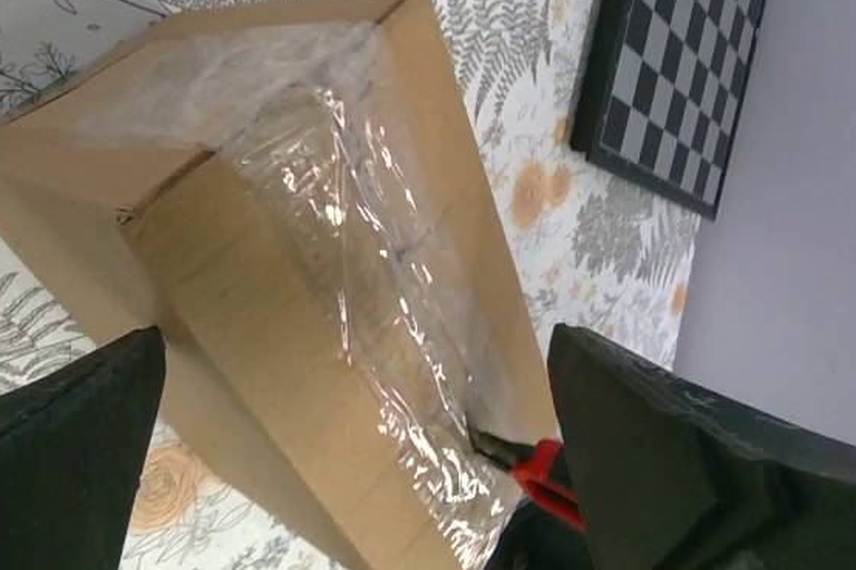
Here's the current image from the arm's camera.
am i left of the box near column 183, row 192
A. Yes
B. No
B
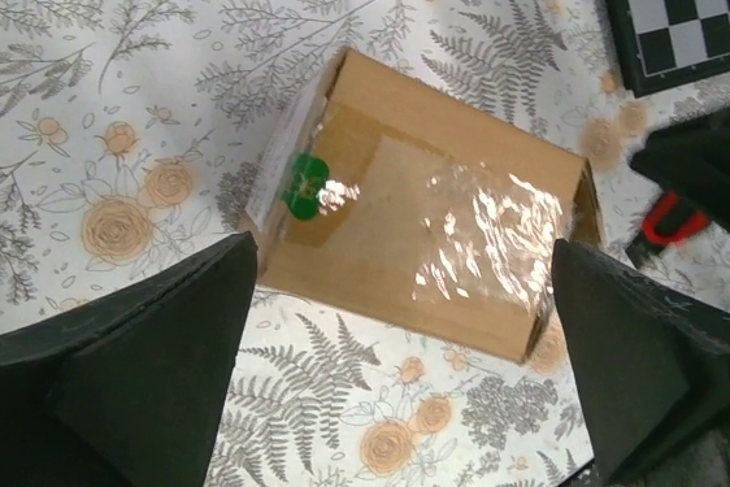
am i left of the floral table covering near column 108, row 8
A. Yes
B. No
B
